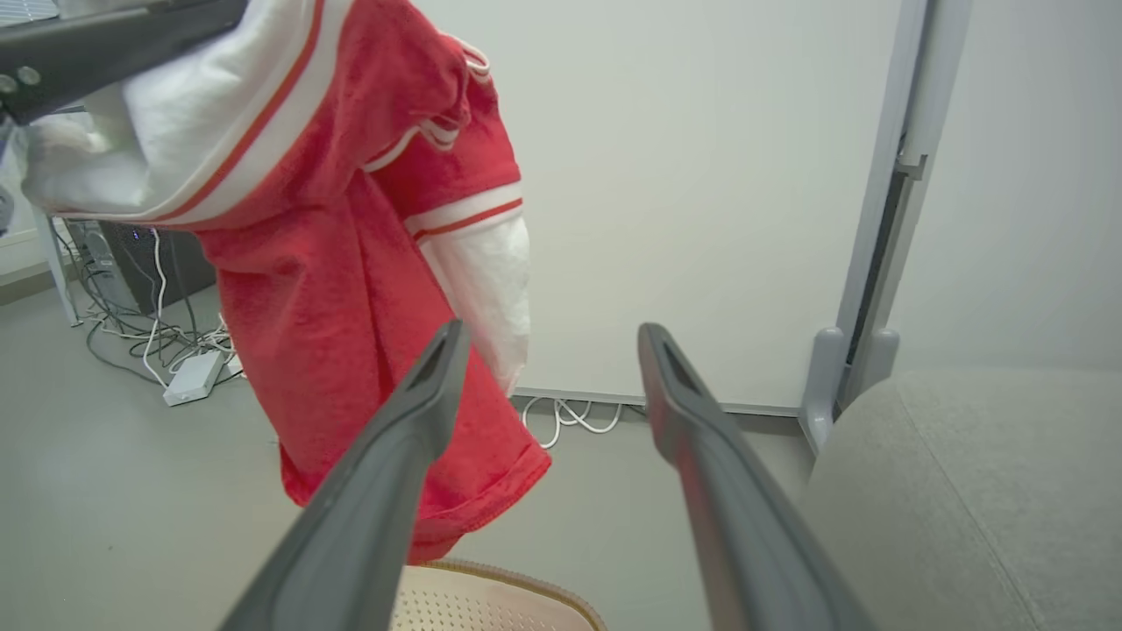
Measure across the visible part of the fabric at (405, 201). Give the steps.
Physical span: about 13.6 cm
Opposite edges: (237, 348), (499, 120)
Span in the image = sqrt((499 - 237)^2 + (348 - 120)^2) = 347 px
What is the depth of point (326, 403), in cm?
16.9
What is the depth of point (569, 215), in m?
0.692
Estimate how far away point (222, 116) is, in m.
0.128
